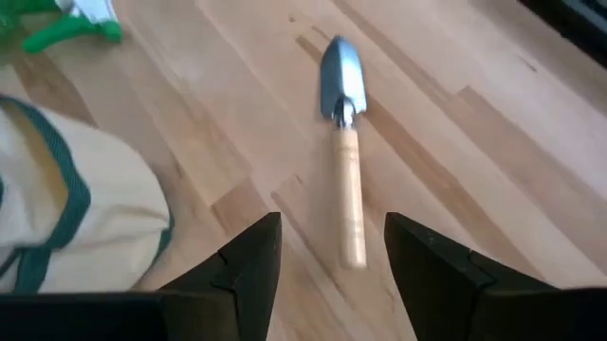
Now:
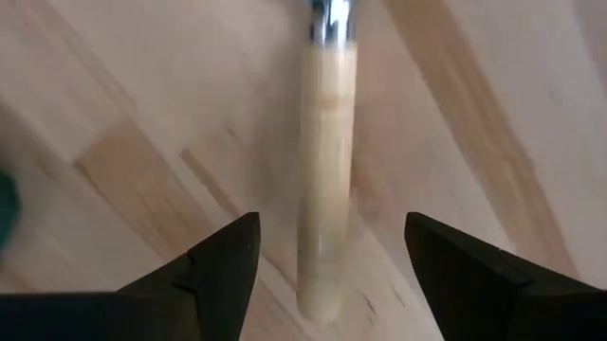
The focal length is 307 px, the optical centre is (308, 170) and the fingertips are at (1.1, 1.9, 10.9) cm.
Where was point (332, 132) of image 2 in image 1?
[348, 162]
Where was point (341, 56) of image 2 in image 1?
[350, 132]
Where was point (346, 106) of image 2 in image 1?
[354, 152]
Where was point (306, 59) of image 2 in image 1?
[335, 135]
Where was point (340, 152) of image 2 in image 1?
[353, 172]
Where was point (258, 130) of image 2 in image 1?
[312, 176]
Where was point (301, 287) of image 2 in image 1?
[339, 242]
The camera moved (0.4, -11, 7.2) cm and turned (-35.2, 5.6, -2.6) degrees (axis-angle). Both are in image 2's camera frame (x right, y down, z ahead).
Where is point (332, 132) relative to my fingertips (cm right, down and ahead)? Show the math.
Match in image 1: (348, 162)
Lens distortion: small
Corrected for the turn = (348, 162) rotated by (35.2, -5.6, 2.6) degrees = (328, -56)
Shift in y = -56 − 132 = -188 px
Pixels from centre = -56 − 170 = -226 px
Depth = (focal length × move down − pixels from centre × move ahead) ÷ shift = (307 × (-11) − (-226) × 7.2) ÷ (-188) = (-3377 − (-1627.2)) ÷ (-188) = -1749.8 ÷ (-188) = 9.3 cm
Right of the camera = (x − centre x) × depth ÷ focal length = (332 − 308) × 9.3 ÷ 307 = 0.7 cm
Down from the camera = (y − centre y) × depth ÷ focal length = (132 − 170) × 9.3 ÷ 307 = -1.2 cm
From the fingertips = (right, down, depth) − fingertips = (0.7, -1.2, 9.3) − (1.1, 1.9, 10.9) = (-0.4, -3.1, -1.6) cm
Is that point where the fingertips would close? no
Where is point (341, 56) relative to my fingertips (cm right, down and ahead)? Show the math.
Match in image 1: (350, 132)
Lens distortion: small
Corrected for the turn = (350, 132) rotated by (35.2, -5.6, 2.6) degrees = (335, -105)
Shift in y = -105 − 56 = -161 px
Pixels from centre = -105 − 170 = -275 px
Depth = (focal length × move down − pixels from centre × move ahead) ÷ shift = (307 × (-11) − (-275) × 7.2) ÷ (-161) = (-3377 − (-1980)) ÷ (-161) = -1397 ÷ (-161) = 8.7 cm
Right of the camera = (x − centre x) × depth ÷ focal length = (341 − 308) × 8.7 ÷ 307 = 0.9 cm
Down from the camera = (y − centre y) × depth ÷ focal length = (56 − 170) × 8.7 ÷ 307 = -3.2 cm
From the fingertips = (right, down, depth) − fingertips = (0.9, -3.2, 8.7) − (1.1, 1.9, 10.9) = (-0.2, -5.1, -2.2) cm
Is that point where the fingertips would close? no
